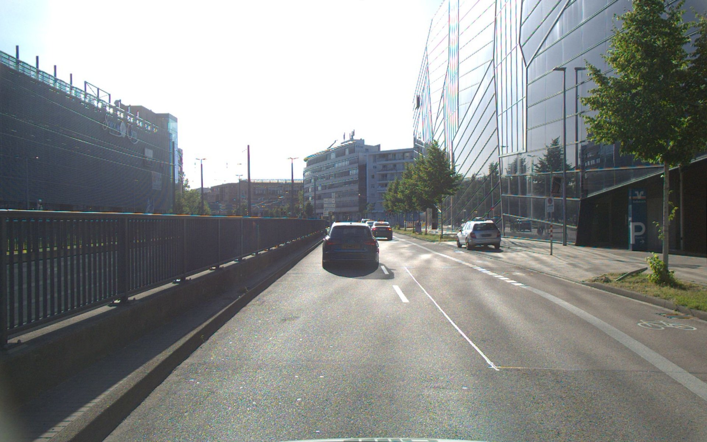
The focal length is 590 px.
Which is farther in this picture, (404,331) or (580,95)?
(580,95)

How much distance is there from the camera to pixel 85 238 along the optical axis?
5897mm

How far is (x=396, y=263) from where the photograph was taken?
20.2 m

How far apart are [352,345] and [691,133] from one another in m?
9.12

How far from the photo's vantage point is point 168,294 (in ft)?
25.8

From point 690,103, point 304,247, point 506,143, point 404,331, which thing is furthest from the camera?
point 506,143

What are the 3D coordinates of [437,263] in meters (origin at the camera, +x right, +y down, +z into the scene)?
(2.65, 1.51, 20.27)

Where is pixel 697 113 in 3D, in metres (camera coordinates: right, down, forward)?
(6.84, -2.00, 12.02)

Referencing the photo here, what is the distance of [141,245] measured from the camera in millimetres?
7426

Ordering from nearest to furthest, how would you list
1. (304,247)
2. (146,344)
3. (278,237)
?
(146,344)
(278,237)
(304,247)

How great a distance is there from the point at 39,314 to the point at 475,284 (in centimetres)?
1059

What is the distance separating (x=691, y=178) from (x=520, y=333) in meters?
20.2

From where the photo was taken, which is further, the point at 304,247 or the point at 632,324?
the point at 304,247

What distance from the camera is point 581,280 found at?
601 inches

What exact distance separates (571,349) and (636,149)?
714 centimetres

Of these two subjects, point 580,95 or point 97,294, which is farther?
point 580,95

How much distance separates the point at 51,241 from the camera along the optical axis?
527cm

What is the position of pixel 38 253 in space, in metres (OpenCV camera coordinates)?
(-2.67, 0.29, 4.95)

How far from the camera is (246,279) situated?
13.2m

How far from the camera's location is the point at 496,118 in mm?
45811

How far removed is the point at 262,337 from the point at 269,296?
3.99 m

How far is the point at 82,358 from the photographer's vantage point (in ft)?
17.2

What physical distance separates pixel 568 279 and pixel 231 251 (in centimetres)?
871
